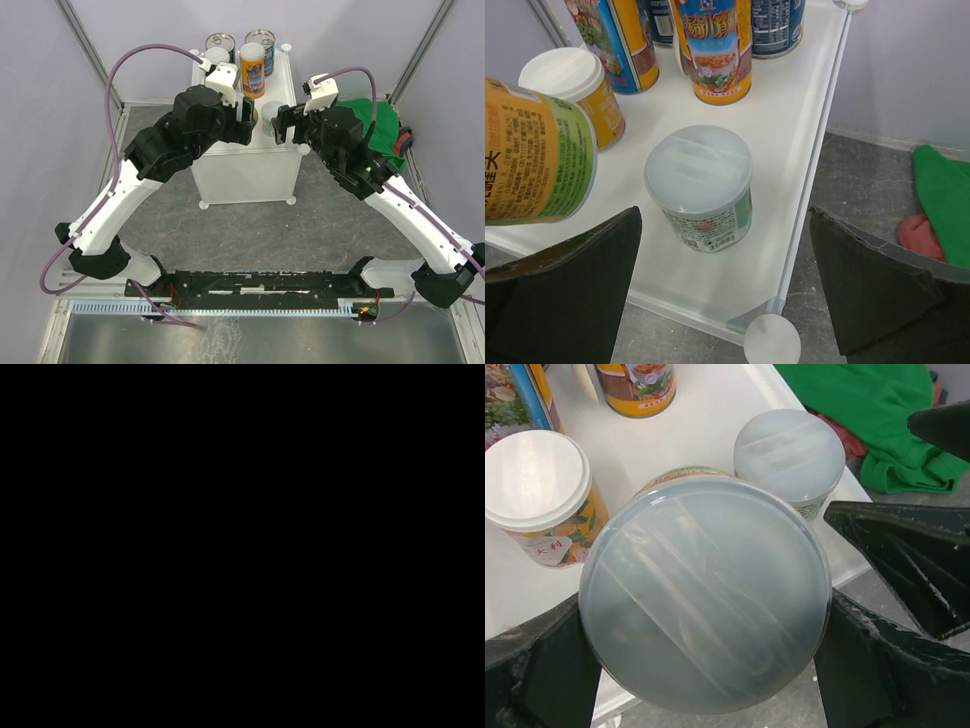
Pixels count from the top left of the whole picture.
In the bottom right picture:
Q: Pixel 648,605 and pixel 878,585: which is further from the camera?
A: pixel 878,585
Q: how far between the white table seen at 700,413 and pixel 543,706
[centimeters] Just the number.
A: 27.2
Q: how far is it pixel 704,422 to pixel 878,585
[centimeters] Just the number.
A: 42.2
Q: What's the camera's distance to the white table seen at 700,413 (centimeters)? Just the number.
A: 31.2
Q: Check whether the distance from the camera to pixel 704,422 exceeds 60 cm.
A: No
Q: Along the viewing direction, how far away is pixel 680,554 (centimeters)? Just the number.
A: 10.3
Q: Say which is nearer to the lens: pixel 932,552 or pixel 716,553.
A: pixel 716,553
